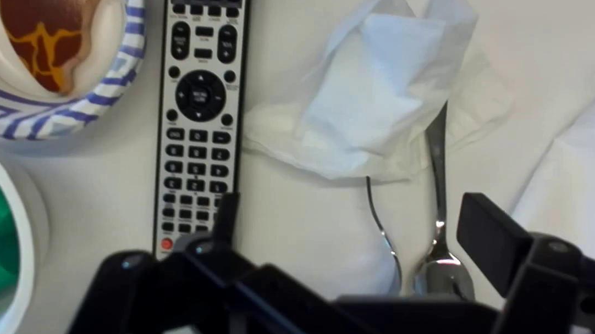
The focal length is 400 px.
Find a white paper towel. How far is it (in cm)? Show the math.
Location: (342, 126)
Edge pixels: (271, 156), (469, 42)
Size in pixels = sqrt((469 - 271)^2 + (156 - 42)^2) = 228 px
Real size ≈ 12.3 cm
Distance = focal length * real size / size in pixels = 400 * 12.3 / 228 = 21.6 cm
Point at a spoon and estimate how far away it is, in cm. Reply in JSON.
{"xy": [442, 277], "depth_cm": 24.3}
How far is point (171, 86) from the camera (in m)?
0.240
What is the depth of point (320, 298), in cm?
8.8
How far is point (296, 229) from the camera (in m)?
0.262
